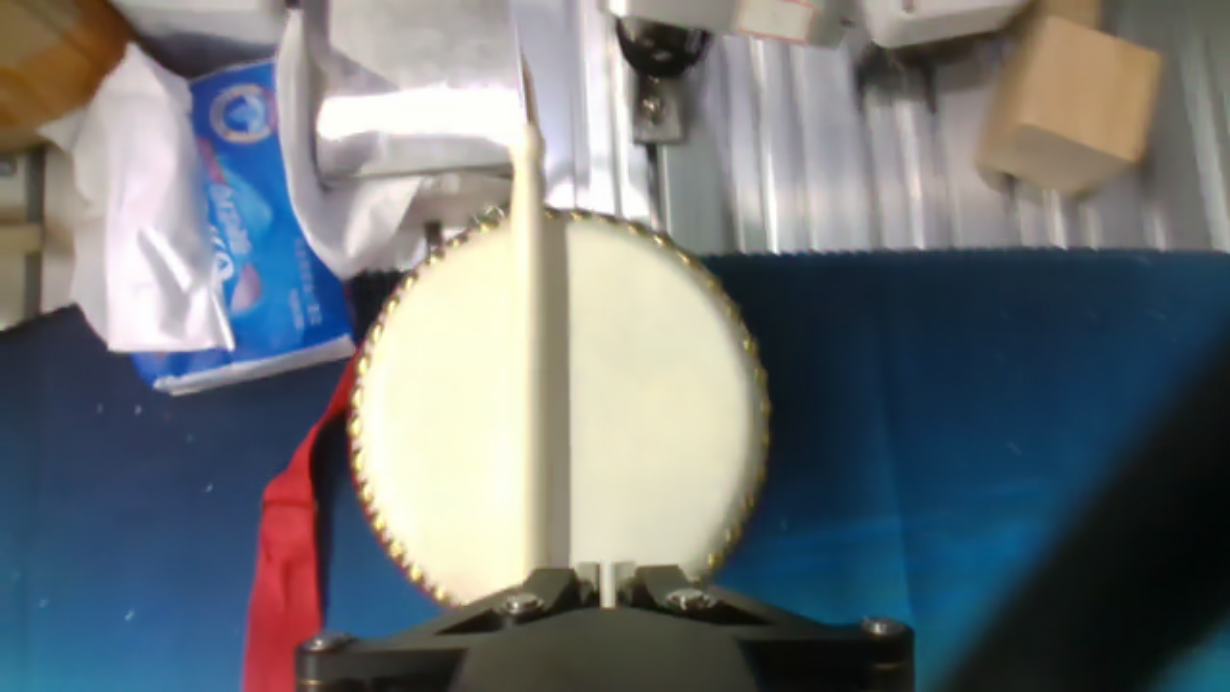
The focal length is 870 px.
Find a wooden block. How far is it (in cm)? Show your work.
Pixel: (1067, 100)
Edges: (995, 85), (1147, 134)
Size in pixels = √((1147 − 995)² + (134 − 85)²) = 160 px
Physical size ≈ 8.0 cm
Depth = focal length × physical size / size in pixels = 870 × 8.0 / 160 = 43.5 cm
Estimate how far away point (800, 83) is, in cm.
48.3
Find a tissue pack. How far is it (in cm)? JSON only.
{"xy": [218, 212], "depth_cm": 39.6}
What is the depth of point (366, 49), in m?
0.434
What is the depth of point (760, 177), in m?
0.473
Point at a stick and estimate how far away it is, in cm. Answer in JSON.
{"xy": [527, 366], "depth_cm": 32.7}
